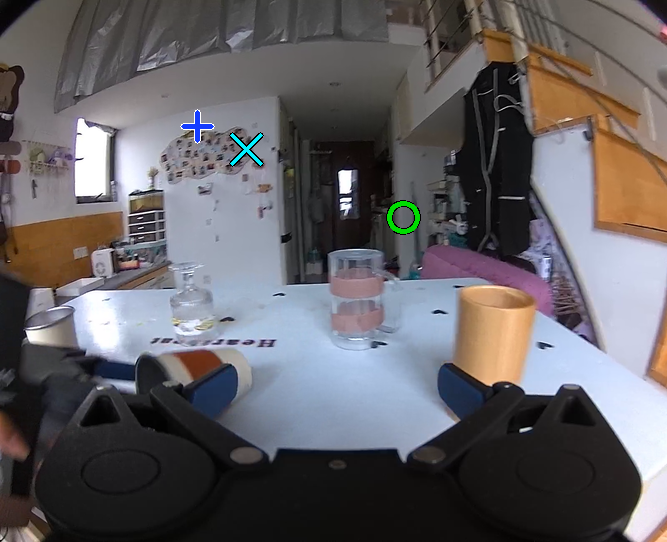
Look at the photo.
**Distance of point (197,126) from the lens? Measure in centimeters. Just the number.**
231

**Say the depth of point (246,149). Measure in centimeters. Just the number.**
240

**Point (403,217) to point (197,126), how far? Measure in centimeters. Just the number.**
203

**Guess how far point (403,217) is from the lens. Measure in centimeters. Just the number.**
256

